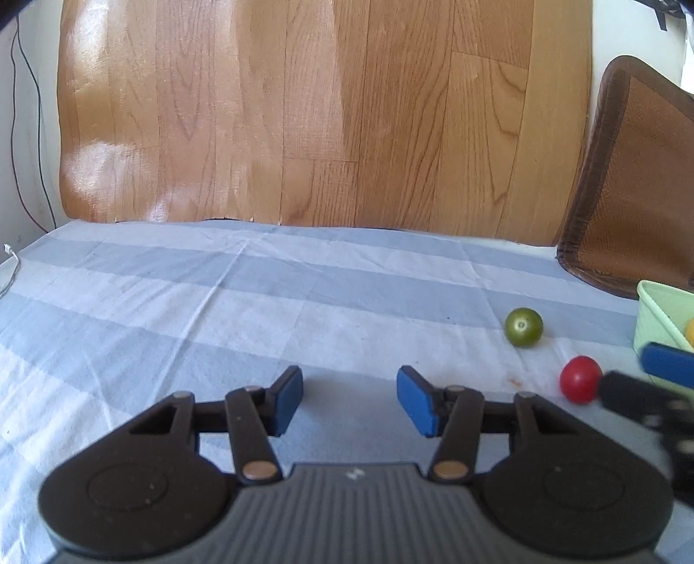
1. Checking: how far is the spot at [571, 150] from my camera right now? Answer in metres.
About 0.292 metres.
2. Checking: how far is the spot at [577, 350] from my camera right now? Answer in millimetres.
It's roughly 200 millimetres from the lens.
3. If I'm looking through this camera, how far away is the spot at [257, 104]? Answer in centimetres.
Estimated at 30.4 centimetres.
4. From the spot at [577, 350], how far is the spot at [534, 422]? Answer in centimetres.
It comes to 17.5 centimetres.
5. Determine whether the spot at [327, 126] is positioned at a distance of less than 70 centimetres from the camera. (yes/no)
Yes
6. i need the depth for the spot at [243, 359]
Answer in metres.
Its depth is about 0.175 metres.
